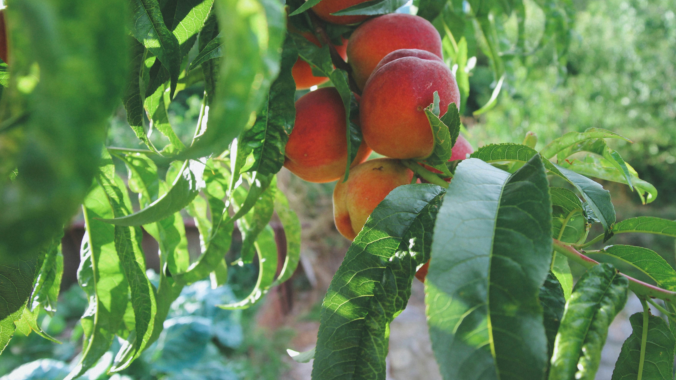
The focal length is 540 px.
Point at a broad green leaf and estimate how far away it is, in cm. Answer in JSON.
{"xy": [273, 123], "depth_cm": 32.9}
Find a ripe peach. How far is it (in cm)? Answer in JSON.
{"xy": [405, 102], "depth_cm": 34.7}
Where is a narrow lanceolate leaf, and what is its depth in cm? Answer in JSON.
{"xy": [151, 16], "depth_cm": 27.5}
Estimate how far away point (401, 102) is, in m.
0.348
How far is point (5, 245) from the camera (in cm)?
13.5
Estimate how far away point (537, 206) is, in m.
0.236
